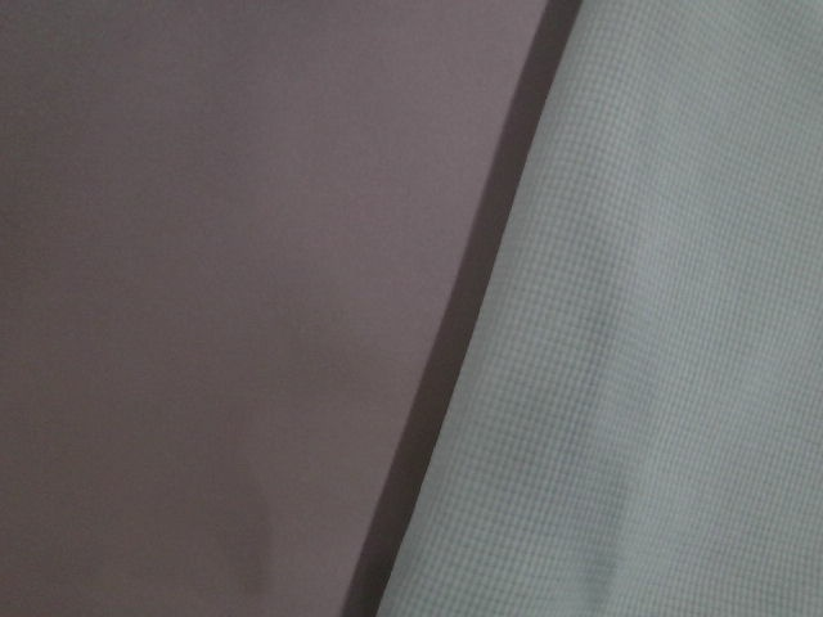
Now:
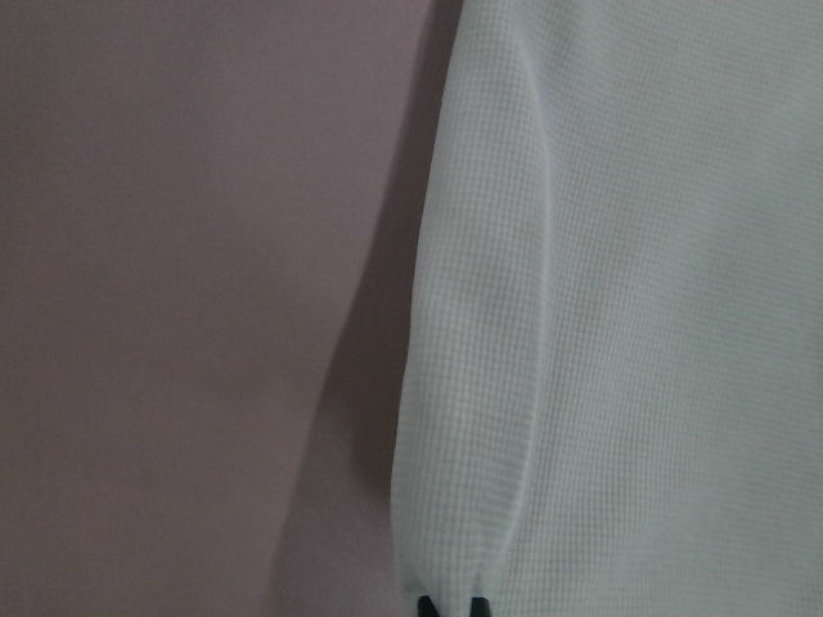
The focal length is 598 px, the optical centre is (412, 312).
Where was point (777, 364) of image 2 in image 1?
out of view
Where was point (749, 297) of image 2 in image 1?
out of view
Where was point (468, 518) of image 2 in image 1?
out of view
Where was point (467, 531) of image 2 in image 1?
out of view
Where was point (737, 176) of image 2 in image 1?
out of view
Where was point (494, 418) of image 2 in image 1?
out of view
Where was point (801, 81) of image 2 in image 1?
out of view
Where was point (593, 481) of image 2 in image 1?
out of view
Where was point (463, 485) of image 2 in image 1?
out of view
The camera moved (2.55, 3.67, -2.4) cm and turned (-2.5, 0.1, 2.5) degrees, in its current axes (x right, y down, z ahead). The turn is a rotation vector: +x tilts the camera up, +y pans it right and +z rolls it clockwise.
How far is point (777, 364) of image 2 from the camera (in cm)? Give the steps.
In image 1: out of view, so can't triangulate
Depth by eye ≈ 22.6 cm
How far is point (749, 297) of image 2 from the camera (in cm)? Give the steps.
In image 1: out of view, so can't triangulate
Depth by eye ≈ 22.5 cm
